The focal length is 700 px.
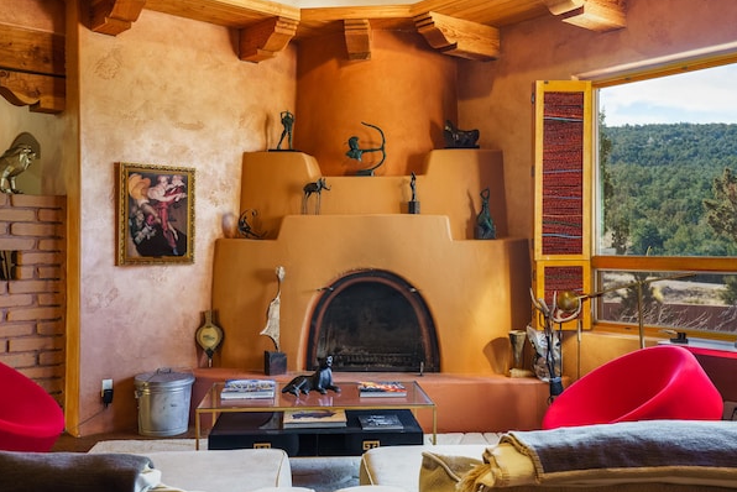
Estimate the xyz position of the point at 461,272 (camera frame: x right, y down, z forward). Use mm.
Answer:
(717, 204, 5357)

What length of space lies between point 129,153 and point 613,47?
3.63 m

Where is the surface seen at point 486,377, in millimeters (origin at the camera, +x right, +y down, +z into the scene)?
(872, 972, 5146)

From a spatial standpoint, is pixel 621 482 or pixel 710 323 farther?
pixel 710 323

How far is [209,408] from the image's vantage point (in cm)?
376

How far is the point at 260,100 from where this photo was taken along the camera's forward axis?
231 inches

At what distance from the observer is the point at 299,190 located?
18.6 feet

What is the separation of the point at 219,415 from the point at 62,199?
214 centimetres

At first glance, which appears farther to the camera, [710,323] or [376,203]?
[376,203]

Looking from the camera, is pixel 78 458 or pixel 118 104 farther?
pixel 118 104

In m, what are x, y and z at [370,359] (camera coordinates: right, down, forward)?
(0.01, 0.89, 5.49)

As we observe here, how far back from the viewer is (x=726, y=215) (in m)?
4.53

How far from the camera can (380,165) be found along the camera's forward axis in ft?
19.0

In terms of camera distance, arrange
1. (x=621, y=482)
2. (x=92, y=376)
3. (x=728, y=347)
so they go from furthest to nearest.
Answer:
(x=92, y=376)
(x=728, y=347)
(x=621, y=482)

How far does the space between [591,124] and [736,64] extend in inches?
39.9

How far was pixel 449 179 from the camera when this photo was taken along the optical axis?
5.63 meters

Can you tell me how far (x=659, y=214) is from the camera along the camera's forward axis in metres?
4.89

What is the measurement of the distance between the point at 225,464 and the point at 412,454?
0.69m

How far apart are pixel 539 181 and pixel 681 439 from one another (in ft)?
13.3

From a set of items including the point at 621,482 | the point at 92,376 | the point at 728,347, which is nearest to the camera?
the point at 621,482

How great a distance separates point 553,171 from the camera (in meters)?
5.18

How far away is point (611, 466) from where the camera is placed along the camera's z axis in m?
1.23

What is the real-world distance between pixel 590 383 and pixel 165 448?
9.07ft
